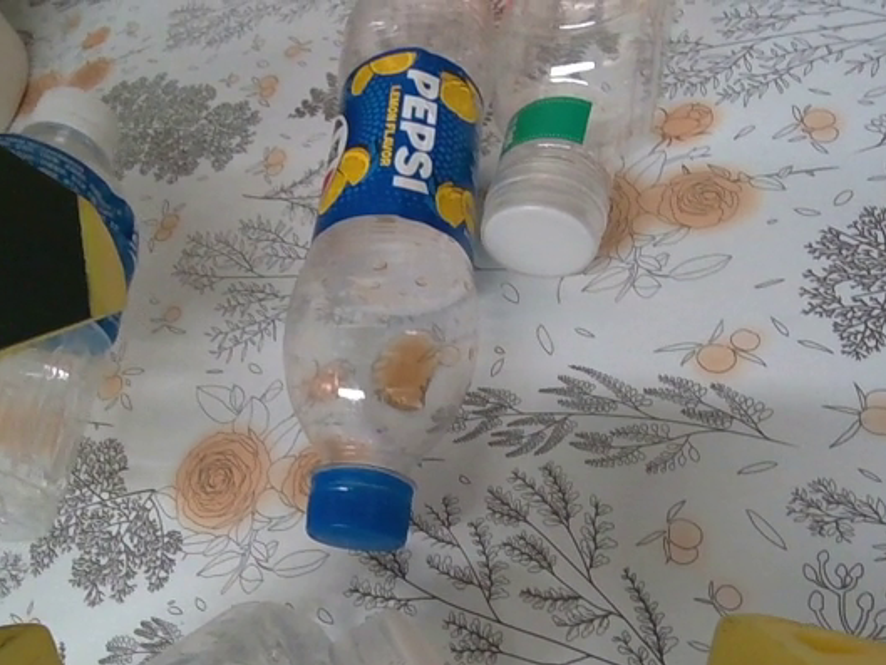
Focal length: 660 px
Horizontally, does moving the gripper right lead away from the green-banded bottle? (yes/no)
No

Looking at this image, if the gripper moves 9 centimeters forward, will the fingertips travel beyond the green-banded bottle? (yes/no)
No

